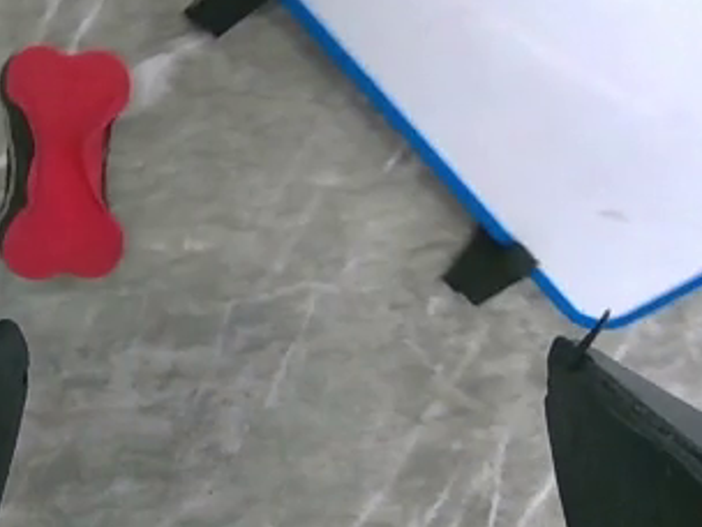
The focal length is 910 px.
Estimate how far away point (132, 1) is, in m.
0.304
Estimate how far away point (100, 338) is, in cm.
31.6
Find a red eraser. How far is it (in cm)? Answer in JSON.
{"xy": [63, 100], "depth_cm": 27.8}
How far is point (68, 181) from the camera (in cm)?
28.3
